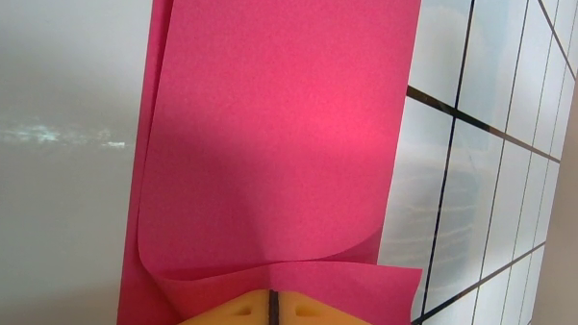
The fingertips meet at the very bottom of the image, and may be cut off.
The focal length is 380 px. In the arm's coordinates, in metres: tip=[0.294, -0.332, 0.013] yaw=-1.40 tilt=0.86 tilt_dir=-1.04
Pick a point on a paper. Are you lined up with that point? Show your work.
Paper: pixel (270, 112)
Going straight down, the gripper lands at: (261, 303)
Gap right in the picture ≈ 0.003 m
Gap up in the picture ≈ 0.048 m
Picture right, in the arm's axes = (cos(yaw), sin(yaw)) = (cos(-1.40), sin(-1.40)) = (0.170, -0.985)
Picture up, in the arm's axes = (-sin(yaw), cos(yaw)) = (0.985, 0.170)
Move = gap right * picture right + gap up * picture up = 0.003 * (0.170, -0.985) + 0.048 * (0.985, 0.170) = (0.048, 0.005) m
New position = tip + move = (0.294, -0.332) + (0.048, 0.005) = (0.342, -0.327) m
Distance to move = sqrt(0.048^2 + 0.005^2) = 0.048 m
Lined up (within 0.02 m)? 0.048 >= 0.02, so no
